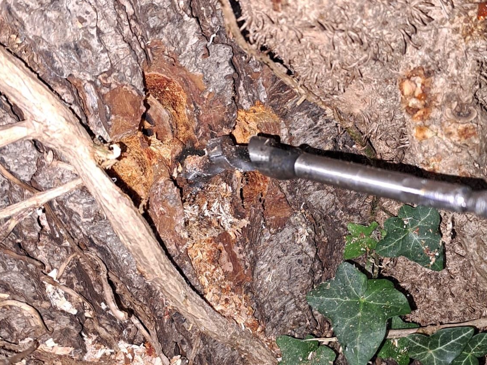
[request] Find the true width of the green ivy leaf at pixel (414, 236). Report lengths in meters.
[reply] Approximately 0.040 m.
